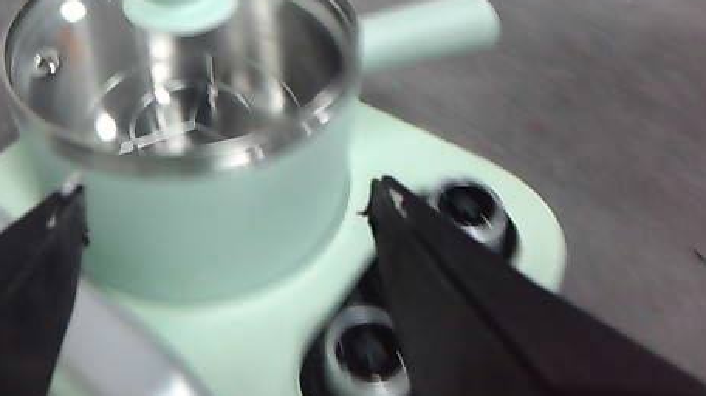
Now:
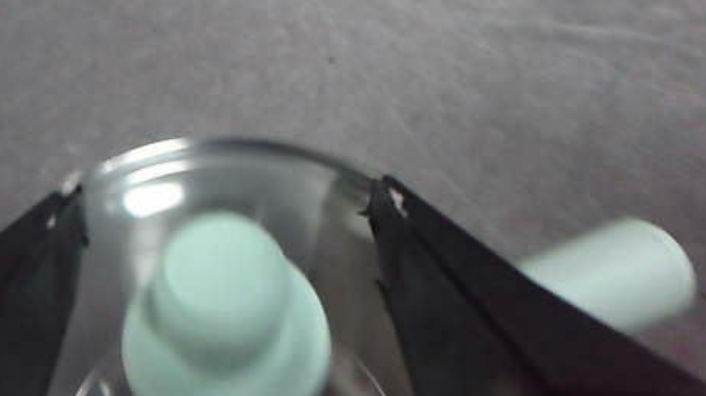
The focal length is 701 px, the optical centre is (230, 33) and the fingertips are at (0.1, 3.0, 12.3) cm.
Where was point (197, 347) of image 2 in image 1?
out of view
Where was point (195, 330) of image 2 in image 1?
out of view
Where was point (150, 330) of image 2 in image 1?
out of view
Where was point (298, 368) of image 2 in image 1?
[215, 6]
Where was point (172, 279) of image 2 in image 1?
out of view
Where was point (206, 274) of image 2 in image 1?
out of view
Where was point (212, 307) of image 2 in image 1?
out of view
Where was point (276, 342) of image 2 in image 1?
out of view
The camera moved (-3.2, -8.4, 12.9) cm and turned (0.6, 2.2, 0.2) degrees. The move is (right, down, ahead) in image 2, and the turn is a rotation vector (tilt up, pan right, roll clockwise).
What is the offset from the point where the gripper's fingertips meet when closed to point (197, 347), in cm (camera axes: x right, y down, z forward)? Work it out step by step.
Match in image 1: out of view, so can't triangulate
Estimated depth ≈ 15.4 cm
Right of the camera = (x − centre x) × depth ÷ focal length = (197 − 230) × 15.4 ÷ 701 = -0.7 cm
Down from the camera = (y − centre y) × depth ÷ focal length = (347 − 33) × 15.4 ÷ 701 = 6.9 cm
Offset = (right, down, depth) − fingertips = (-0.7, 6.9, 15.4) − (0.1, 3.0, 12.3) = (-0.8, 3.9, 3.1) cm
Would the fingertips close on that exact spot? no
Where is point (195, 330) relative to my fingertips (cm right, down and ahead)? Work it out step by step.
Match in image 1: out of view, so can't triangulate
Estimated depth ≈ 15.2 cm
Right of the camera = (x − centre x) × depth ÷ focal length = (195 − 230) × 15.2 ÷ 701 = -0.8 cm
Down from the camera = (y − centre y) × depth ÷ focal length = (330 − 33) × 15.2 ÷ 701 = 6.4 cm
Offset = (right, down, depth) − fingertips = (-0.8, 6.4, 15.2) − (0.1, 3.0, 12.3) = (-0.9, 3.4, 2.9) cm
Would the fingertips close on that exact spot? no
